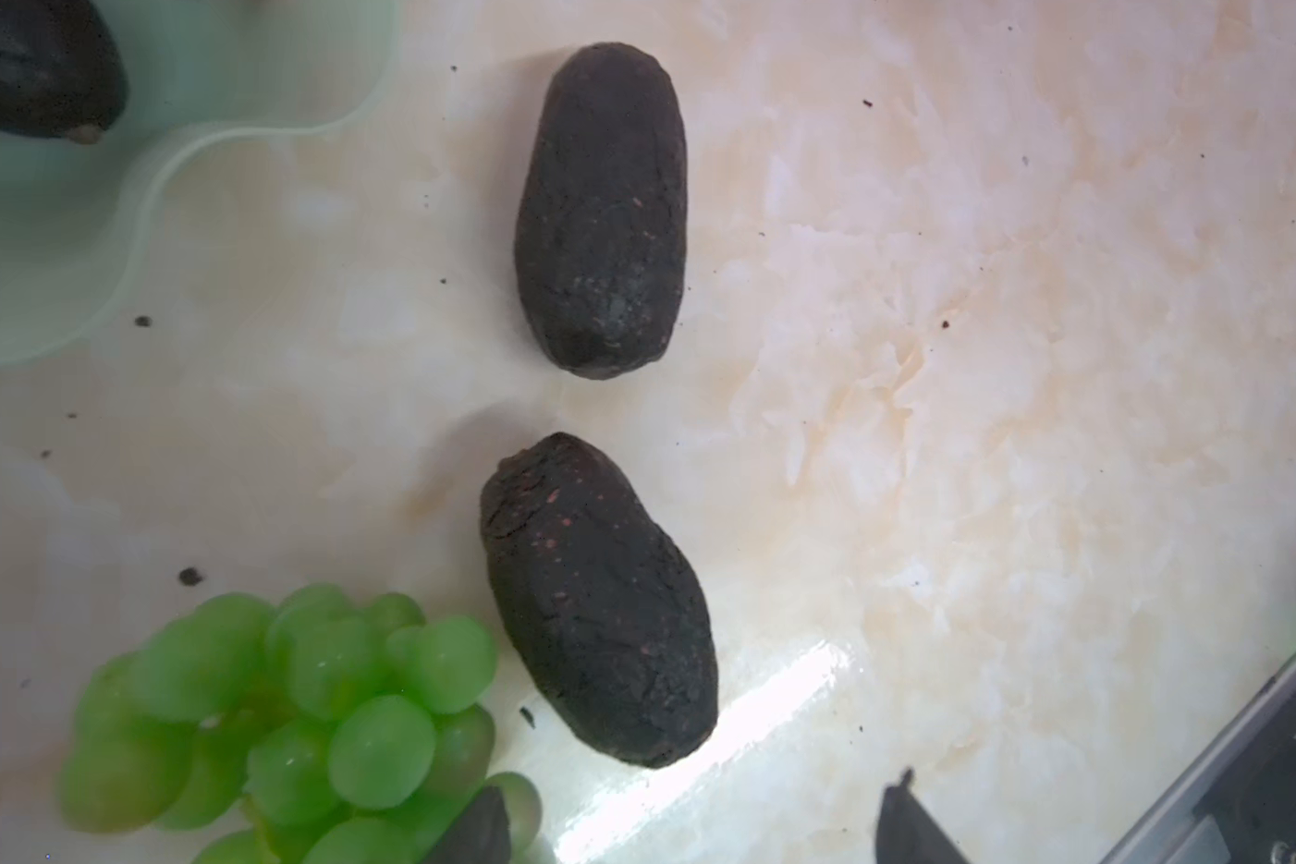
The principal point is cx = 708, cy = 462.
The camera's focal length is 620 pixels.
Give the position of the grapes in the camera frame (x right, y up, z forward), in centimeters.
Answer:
[-7.4, -4.8, 12.0]
